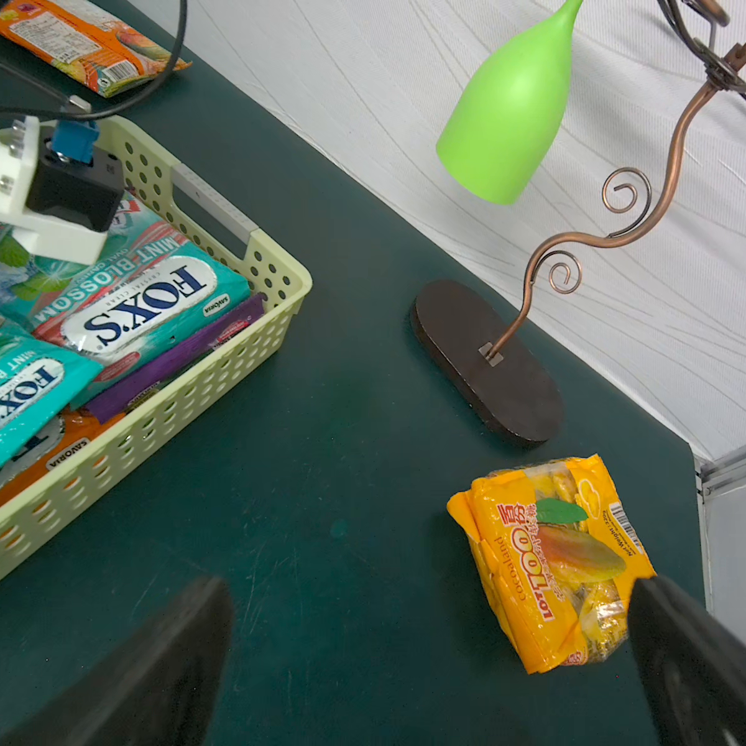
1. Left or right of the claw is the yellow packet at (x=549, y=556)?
right
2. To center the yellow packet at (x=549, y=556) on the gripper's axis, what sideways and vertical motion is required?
10.2 cm right, 20.3 cm down
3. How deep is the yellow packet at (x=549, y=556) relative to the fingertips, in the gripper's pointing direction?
about 18.4 cm
